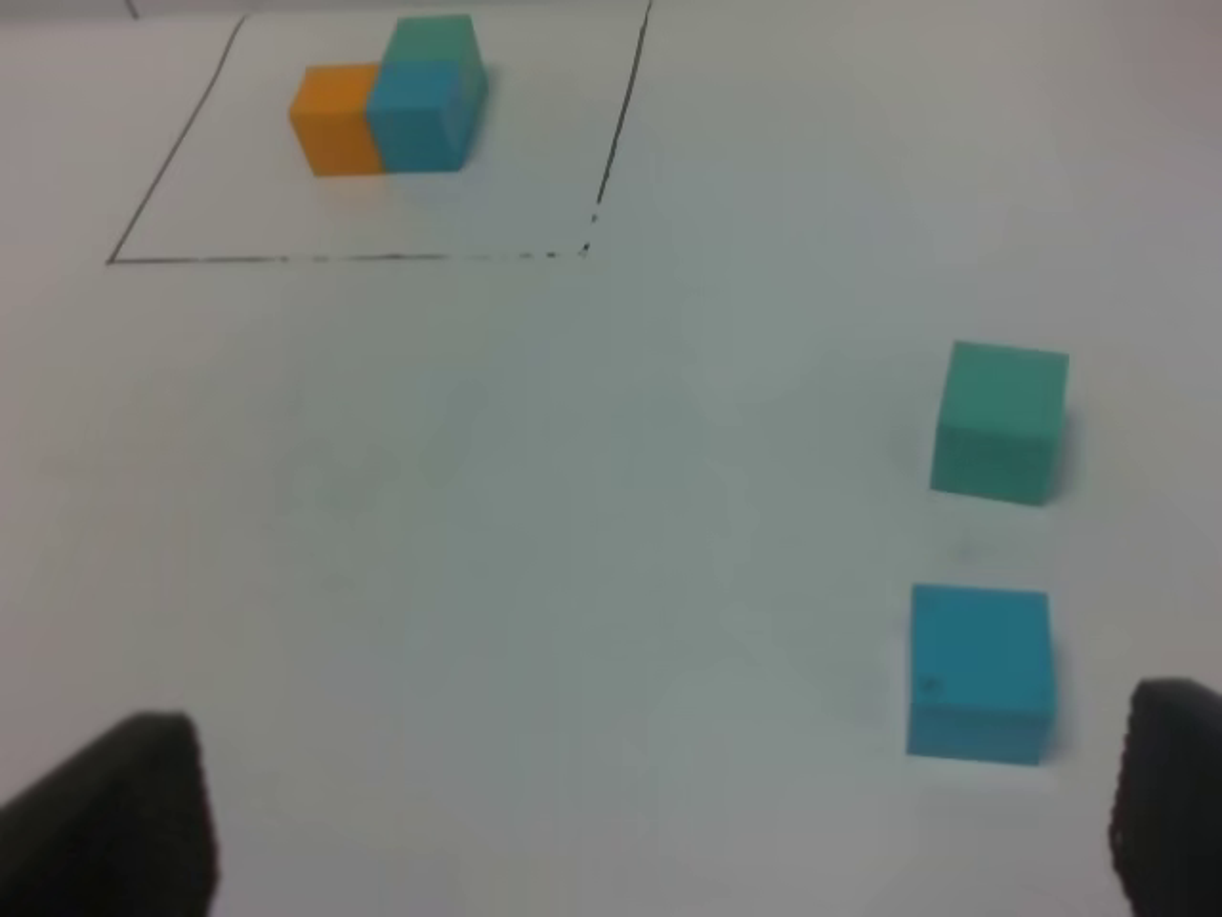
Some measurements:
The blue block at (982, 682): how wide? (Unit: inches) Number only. 1.5
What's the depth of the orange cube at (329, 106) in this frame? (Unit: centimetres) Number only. 55.7
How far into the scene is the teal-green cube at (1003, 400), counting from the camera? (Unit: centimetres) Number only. 38.7
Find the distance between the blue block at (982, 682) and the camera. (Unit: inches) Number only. 13.1
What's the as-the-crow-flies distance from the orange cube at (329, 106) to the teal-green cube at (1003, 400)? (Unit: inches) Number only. 13.7
